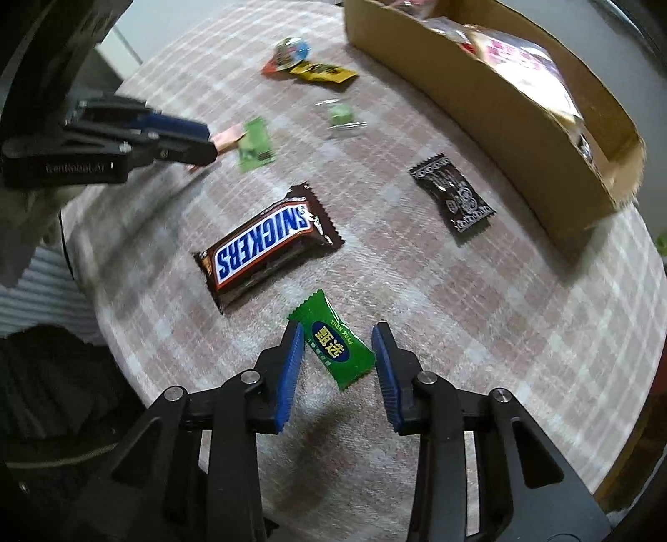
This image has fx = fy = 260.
Any idea how far the spot at pixel (226, 126) is from the spot at pixel (320, 459)? Answer in inches. Digits only. 9.1
Find the distance between the spot at pixel (528, 260) and the camera. Answer in inches. Digits only. 4.9
What's the distance to the spot at pixel (496, 383) from the camera position? Answer in inches. Digits only. 4.4
Answer this for the image: the spot at pixel (320, 459) closer to the camera than the spot at pixel (422, 190)? Yes or no? yes
checking depth order, the spot at pixel (496, 452) or the spot at pixel (522, 189) nearer the camera? spot at pixel (496, 452)
Tell me the distance from the camera to the spot at pixel (226, 126). Answer in inches. Digits only. 6.5
Let me check the distance from the spot at pixel (496, 383) to the spot at pixel (522, 189). Answer in inches. Digits only. 4.7
What distance is there between the spot at pixel (496, 452) and the spot at pixel (528, 260)? Answer in inches. Digits only. 4.8
